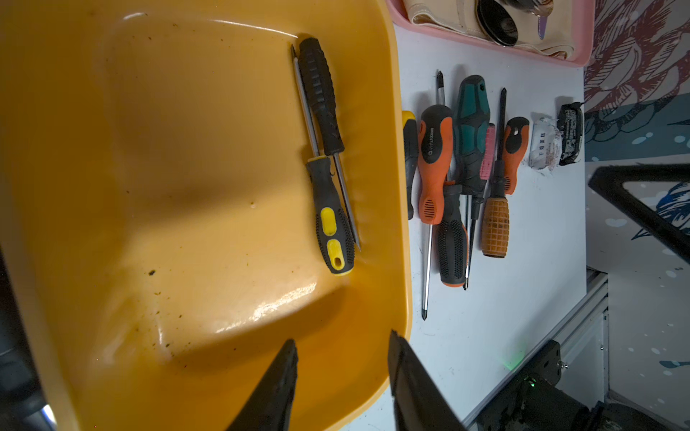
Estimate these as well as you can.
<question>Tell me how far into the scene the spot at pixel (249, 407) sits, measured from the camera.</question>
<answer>Estimated at 6.2cm.</answer>
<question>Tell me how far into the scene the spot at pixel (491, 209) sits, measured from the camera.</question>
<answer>Estimated at 27.3cm.</answer>
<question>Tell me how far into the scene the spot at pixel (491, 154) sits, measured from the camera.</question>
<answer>Estimated at 25.2cm.</answer>
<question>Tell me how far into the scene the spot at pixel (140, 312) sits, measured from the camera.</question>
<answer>Estimated at 13.8cm.</answer>
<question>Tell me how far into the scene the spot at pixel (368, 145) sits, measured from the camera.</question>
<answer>Estimated at 16.0cm.</answer>
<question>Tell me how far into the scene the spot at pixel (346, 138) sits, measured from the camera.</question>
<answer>Estimated at 17.7cm.</answer>
